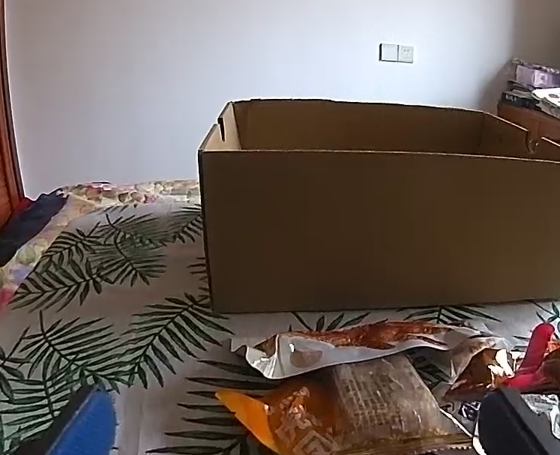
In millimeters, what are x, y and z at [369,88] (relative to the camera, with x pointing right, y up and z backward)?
(422, 671, -2123)

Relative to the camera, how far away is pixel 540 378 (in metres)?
0.233

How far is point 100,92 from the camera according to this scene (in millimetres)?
2013

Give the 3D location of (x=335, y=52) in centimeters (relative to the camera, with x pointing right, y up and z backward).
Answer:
(25.2, 82.4, -204.3)

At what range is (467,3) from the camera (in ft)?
6.455

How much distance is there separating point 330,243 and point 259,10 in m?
1.916

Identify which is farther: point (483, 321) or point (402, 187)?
point (483, 321)

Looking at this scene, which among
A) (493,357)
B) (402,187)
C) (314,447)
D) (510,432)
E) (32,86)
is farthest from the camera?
(32,86)

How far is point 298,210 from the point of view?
0.300m

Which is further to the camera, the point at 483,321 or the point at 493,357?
the point at 483,321

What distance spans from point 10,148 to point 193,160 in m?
1.119

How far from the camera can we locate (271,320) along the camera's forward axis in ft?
1.076

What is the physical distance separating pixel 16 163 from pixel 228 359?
46.86 inches

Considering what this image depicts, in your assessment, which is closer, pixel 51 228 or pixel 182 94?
pixel 51 228

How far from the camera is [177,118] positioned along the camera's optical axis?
210.1 centimetres

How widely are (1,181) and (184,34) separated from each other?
118.0 centimetres

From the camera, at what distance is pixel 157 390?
10.22 inches

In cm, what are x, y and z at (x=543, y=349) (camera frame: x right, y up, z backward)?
(17.1, -7.7, -25.7)

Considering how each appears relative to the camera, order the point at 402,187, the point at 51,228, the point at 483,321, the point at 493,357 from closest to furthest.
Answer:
1. the point at 493,357
2. the point at 402,187
3. the point at 483,321
4. the point at 51,228

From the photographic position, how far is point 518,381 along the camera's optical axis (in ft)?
0.755

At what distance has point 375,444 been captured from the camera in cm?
18.0

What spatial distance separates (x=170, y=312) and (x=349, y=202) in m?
0.155

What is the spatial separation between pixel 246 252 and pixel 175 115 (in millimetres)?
1924
